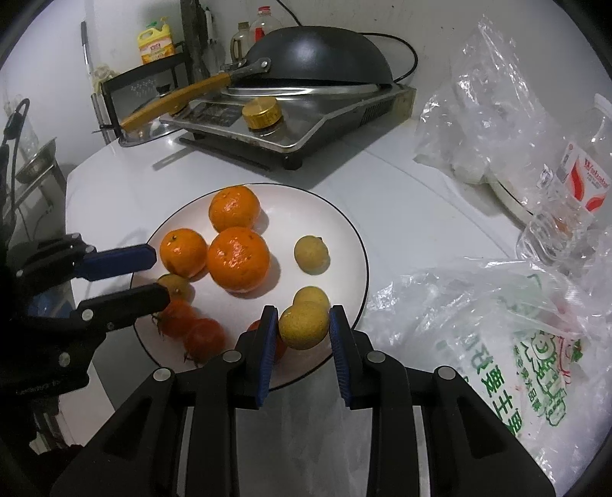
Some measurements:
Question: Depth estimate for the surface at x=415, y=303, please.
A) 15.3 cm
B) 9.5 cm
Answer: A)

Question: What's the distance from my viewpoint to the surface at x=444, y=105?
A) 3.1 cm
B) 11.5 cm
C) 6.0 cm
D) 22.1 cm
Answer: D)

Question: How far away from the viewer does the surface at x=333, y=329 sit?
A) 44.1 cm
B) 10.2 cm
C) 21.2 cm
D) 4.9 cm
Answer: B)

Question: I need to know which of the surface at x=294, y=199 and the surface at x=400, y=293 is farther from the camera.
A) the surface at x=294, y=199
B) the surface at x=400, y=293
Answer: A)

